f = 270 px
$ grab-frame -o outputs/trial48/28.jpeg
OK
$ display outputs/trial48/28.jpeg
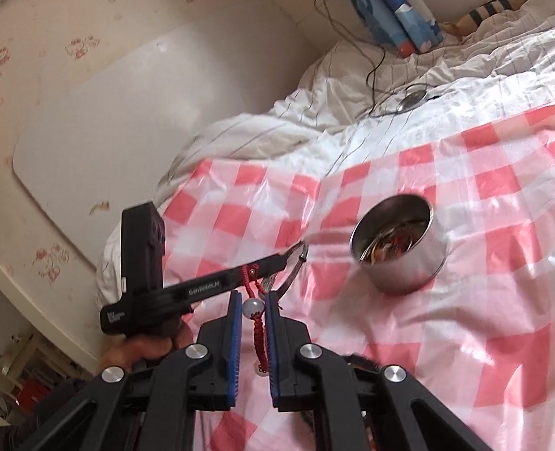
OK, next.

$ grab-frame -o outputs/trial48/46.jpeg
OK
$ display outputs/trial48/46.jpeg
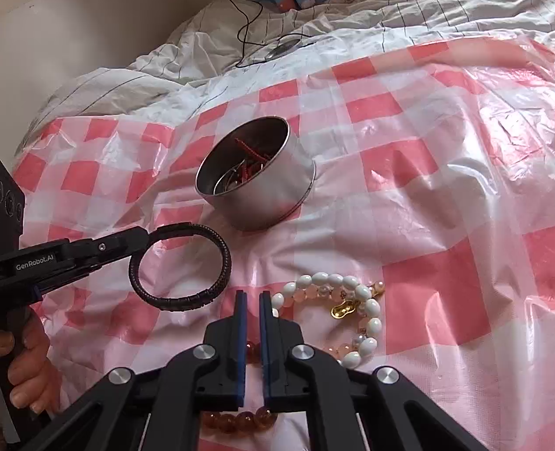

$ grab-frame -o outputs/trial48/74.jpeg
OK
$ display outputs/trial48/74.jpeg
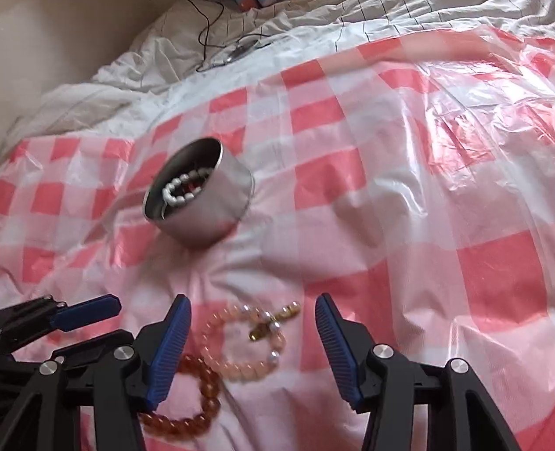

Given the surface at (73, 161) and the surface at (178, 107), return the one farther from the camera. The surface at (178, 107).
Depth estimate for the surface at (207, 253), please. 22.1 cm.
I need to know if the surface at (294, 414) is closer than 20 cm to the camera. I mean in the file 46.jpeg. Yes.
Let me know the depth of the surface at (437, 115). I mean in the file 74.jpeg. 18.5 cm.
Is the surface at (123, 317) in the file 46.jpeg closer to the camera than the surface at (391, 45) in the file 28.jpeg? Yes.
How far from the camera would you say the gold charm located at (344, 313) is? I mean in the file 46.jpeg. 13.7 cm.
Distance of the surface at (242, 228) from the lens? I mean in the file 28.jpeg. 46.5 cm.
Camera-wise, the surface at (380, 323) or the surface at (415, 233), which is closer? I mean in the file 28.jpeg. The surface at (380, 323).
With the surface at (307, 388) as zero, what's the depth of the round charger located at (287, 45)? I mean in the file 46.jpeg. 49.6 cm.
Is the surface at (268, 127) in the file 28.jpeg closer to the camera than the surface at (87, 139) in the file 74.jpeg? No.
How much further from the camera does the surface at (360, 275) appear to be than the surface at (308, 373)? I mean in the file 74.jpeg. 2.3 cm.
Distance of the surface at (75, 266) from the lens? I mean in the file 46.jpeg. 13.8 cm.
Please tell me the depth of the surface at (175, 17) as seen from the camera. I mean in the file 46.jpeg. 84.5 cm.
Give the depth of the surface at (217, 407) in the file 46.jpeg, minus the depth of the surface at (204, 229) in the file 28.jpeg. -39.5 cm.
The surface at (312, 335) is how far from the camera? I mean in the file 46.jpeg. 13.8 cm.
